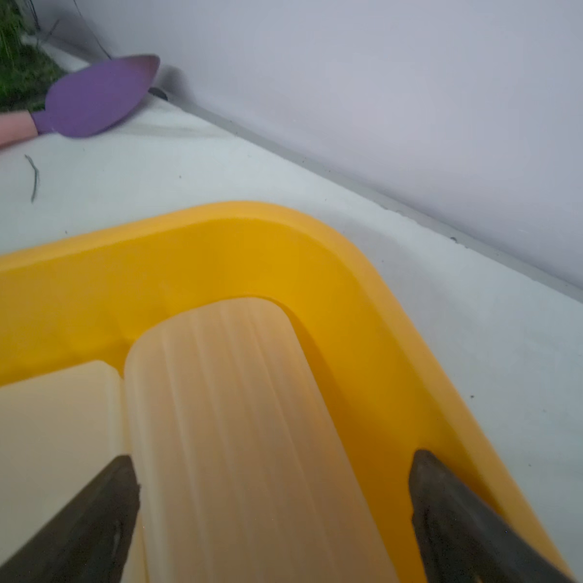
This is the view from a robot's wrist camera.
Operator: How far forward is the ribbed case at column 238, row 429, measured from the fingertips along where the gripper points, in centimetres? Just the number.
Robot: 3.0
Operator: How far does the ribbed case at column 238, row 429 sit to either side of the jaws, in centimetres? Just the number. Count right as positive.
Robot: -1.3
